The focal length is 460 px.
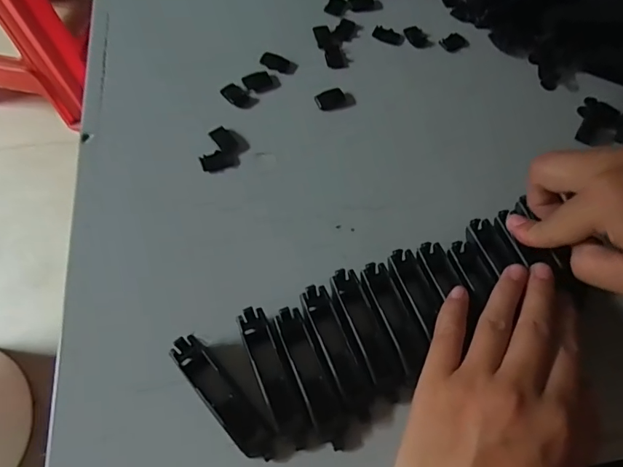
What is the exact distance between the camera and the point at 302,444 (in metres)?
0.239

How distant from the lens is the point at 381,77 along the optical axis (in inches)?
13.64

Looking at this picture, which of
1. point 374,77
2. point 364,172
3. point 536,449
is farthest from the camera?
point 374,77

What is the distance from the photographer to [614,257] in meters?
0.206

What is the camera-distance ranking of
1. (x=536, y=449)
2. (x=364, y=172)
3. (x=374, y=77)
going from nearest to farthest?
(x=536, y=449) < (x=364, y=172) < (x=374, y=77)

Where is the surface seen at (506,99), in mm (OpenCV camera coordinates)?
(149, -103, 340)

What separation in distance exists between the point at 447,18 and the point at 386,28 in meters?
0.053

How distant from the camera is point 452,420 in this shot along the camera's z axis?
0.680ft

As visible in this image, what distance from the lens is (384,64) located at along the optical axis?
352 mm

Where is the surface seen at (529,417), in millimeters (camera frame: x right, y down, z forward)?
(95, 81, 194)

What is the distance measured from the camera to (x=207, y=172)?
0.308 meters

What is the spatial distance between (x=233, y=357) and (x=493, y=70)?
0.287m

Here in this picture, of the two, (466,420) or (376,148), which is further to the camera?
(376,148)

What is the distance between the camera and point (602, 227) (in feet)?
0.654

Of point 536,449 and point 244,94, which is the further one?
point 244,94

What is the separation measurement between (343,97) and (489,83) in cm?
11.6

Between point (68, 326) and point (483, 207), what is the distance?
0.840 feet

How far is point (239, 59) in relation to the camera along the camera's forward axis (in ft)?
1.146

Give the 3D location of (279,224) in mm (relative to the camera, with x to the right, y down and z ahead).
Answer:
(-20, -6, 298)

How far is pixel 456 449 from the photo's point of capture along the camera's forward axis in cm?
20.3

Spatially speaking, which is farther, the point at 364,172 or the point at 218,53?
the point at 218,53

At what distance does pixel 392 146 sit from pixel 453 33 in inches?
4.83

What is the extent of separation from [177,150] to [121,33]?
0.120m
